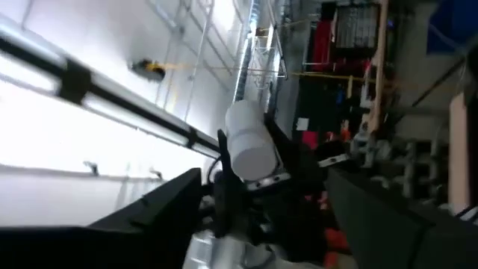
Please estimate how far the bottle at (248, 146) lies ahead of the gripper tips along its pointing axis. (in inches)
Answer: 2.8 in.
